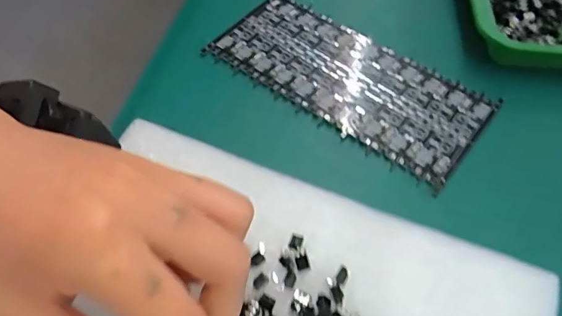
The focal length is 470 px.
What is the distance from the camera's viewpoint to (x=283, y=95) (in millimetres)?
280

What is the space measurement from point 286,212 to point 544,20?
230 millimetres

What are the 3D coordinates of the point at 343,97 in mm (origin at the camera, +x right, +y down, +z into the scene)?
(36, -35, 279)

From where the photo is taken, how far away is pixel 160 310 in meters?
0.136

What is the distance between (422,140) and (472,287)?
0.087 metres

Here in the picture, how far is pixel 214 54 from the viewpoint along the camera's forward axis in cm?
29.6

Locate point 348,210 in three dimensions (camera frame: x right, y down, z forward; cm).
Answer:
(3.1, 2.5, 22.3)

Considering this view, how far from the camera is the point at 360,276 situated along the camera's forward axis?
8.05 inches

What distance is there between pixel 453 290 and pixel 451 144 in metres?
0.089

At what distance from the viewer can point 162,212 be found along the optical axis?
0.142 meters

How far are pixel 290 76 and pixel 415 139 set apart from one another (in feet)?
0.270

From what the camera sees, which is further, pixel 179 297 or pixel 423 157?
pixel 423 157

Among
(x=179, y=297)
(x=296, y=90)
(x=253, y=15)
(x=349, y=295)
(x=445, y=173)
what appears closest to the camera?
(x=179, y=297)

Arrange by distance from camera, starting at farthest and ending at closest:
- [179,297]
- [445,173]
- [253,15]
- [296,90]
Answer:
1. [253,15]
2. [296,90]
3. [445,173]
4. [179,297]

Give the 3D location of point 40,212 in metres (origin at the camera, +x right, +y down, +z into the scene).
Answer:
(-0.068, 0.015, 0.131)

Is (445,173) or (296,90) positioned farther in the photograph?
(296,90)

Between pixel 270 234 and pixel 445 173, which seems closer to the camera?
pixel 270 234

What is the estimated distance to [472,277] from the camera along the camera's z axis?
208mm

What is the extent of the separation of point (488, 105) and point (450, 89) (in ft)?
0.075

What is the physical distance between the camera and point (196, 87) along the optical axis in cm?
30.6

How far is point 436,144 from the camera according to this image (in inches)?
10.33

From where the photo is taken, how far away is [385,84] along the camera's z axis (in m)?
0.288

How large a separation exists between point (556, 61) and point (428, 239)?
0.157 m
